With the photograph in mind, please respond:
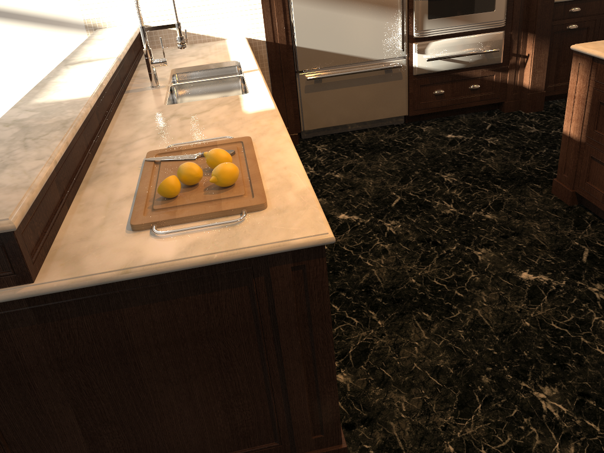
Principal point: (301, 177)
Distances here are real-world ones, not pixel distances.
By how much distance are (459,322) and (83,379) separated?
1.54 metres

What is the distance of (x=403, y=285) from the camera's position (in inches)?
99.9

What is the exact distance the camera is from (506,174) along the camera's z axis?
11.4ft

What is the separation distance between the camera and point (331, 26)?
12.9 feet

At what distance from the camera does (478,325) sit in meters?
2.25

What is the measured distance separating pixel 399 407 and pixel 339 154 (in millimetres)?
2341

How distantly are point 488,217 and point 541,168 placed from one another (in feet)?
2.55

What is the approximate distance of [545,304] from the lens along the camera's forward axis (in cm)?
233

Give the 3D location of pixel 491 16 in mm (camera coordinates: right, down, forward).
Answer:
(1496, -1266, 4108)

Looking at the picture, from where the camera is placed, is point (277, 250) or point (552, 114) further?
point (552, 114)

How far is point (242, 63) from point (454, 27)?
6.23ft

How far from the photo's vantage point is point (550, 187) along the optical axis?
3.27 metres

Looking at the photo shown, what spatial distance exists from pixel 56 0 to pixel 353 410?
3221 mm

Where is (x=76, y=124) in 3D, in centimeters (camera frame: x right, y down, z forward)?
(-77, -18, 177)

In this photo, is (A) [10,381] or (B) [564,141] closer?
(A) [10,381]

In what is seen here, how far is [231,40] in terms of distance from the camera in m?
3.81

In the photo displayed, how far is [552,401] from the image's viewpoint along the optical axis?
188 centimetres

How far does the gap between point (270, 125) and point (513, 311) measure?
1350mm

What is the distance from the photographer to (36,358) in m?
1.37

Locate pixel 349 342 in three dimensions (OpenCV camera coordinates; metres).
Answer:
(0.20, 0.71, 2.23)

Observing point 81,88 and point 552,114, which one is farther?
point 552,114

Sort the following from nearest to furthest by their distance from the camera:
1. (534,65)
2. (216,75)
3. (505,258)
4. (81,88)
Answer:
(81,88), (505,258), (216,75), (534,65)

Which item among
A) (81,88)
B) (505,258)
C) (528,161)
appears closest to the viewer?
(81,88)
